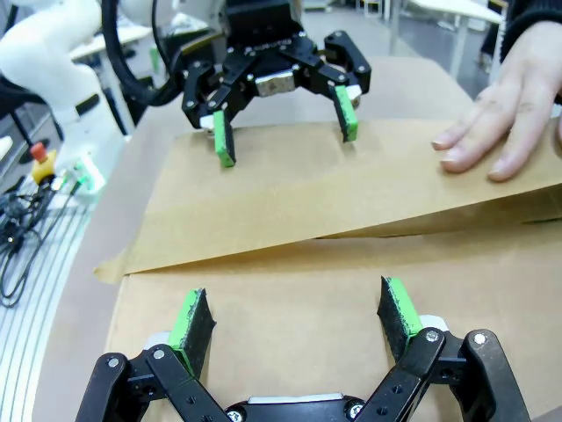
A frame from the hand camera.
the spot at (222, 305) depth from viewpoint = 198 mm
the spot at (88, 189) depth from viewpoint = 642 mm
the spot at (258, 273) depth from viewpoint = 212 mm
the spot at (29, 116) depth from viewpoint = 2649 mm
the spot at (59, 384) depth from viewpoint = 246 mm
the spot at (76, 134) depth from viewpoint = 554 mm
